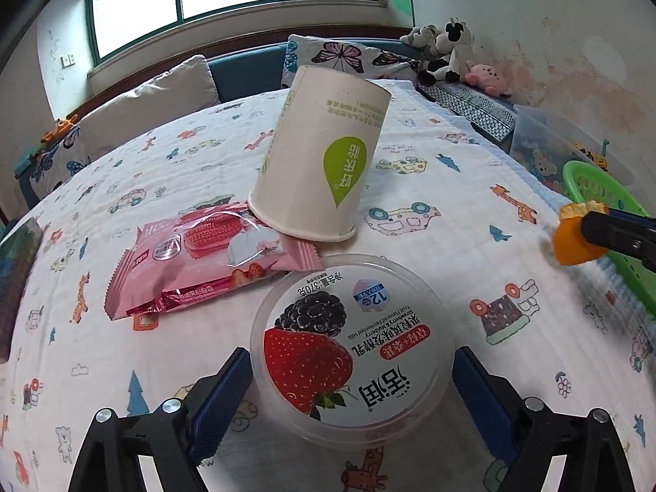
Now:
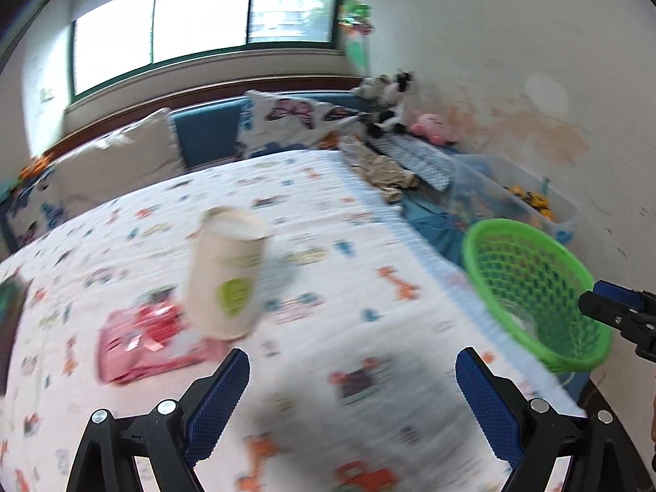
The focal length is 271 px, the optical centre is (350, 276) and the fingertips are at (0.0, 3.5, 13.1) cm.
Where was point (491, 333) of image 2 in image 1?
[609, 272]
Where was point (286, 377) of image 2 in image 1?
[416, 301]
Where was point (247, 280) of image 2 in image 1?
[364, 149]
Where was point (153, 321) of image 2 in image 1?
[203, 222]
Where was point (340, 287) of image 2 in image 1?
[456, 200]
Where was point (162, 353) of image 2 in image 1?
[216, 263]
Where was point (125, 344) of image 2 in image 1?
[154, 260]
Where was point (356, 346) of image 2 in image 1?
[493, 268]
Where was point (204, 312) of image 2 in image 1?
[296, 199]
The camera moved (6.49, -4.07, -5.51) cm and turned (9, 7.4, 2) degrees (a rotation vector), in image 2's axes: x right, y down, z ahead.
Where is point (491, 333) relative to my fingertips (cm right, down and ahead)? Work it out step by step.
Same point in image 1: (609, 272)
Lens distortion: too large to triangulate
Depth by eye: about 23.4 cm
Right of the camera: about 13.8 cm
Down from the camera: about 5.5 cm
From the fingertips = (right, down, depth) - fingertips = (13.8, 5.5, 23.4) - (0.0, 3.5, 13.1) = (13.8, 2.0, 10.3) cm
Would the fingertips close on that exact spot? no
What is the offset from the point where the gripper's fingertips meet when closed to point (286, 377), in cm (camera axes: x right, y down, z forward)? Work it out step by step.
Same point in image 1: (416, 301)
Lens distortion: small
Corrected for the turn = (416, 301) rotated by (-9, -7.4, -2) degrees = (383, 342)
Shift in x = 383 - 286 = 97 px
Pixels from centre = 383 - 350 = 33 px
Depth = (focal length * move right - pixels from centre * move ahead) / shift = (271 * 6.49 - 33 * (-5.51)) / 97 = (1758.79 - (-181.83)) / 97 = 1940.62 / 97 = 20.0 cm
Right of the camera: about -5.1 cm
Down from the camera: about 7.9 cm
From the fingertips = (right, down, depth) - fingertips = (-5.1, 7.9, 20.0) - (0.0, 3.5, 13.1) = (-5.1, 4.4, 6.9) cm
Would the fingertips close on that exact spot? no
